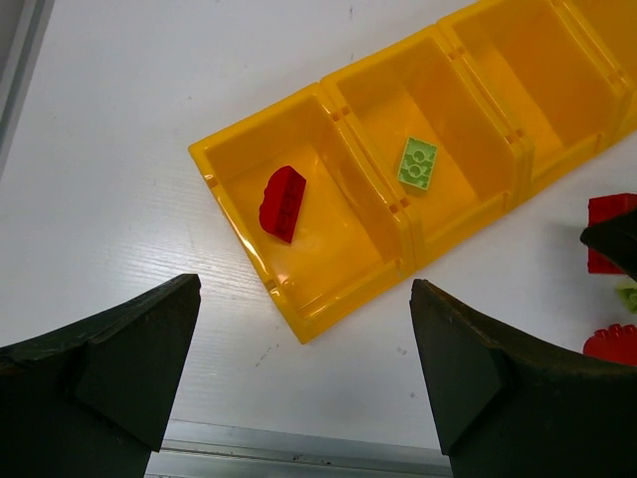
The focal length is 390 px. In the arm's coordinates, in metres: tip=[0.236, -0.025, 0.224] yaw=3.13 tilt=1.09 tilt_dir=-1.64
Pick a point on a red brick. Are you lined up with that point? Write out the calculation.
Red brick: at (282, 201)
Where the gripper would land if lowered vertically: (286, 304)
Error right in the image ≈ -0.004 m
Error up in the image ≈ 0.092 m
Image right, in the arm's axes = (cos(yaw), sin(yaw)) = (cos(3.13), sin(3.13)) = (-1.000, 0.012)
Image up, in the arm's axes = (-sin(yaw), cos(yaw)) = (-0.012, -1.000)
Move = error right · image right + error up · image up = -0.004 · (-1.000, 0.012) + 0.092 · (-0.012, -1.000) = (0.003, -0.092) m
Goal = tip + move = (0.236, -0.025) + (0.003, -0.092) = (0.239, -0.117) m
Length of the move = √(0.003² + (-0.092)²) = 0.092 m
Lined up (within 0.02 m)? 0.092 ≥ 0.02, so no
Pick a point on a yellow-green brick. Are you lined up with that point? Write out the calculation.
Yellow-green brick: at (417, 163)
Where the gripper would land if lowered vertically: (286, 304)
Error right in the image ≈ 0.123 m
Error up in the image ≈ 0.138 m
Image right, in the arm's axes = (cos(yaw), sin(yaw)) = (cos(3.13), sin(3.13)) = (-1.000, 0.012)
Image up, in the arm's axes = (-sin(yaw), cos(yaw)) = (-0.012, -1.000)
Move = error right · image right + error up · image up = 0.123 · (-1.000, 0.012) + 0.138 · (-0.012, -1.000) = (-0.125, -0.137) m
Goal = tip + move = (0.236, -0.025) + (-0.125, -0.137) = (0.111, -0.162) m
Length of the move = √((-0.125)² + (-0.137)²) = 0.185 m
Lined up (within 0.02 m)? 0.185 ≥ 0.02, so no
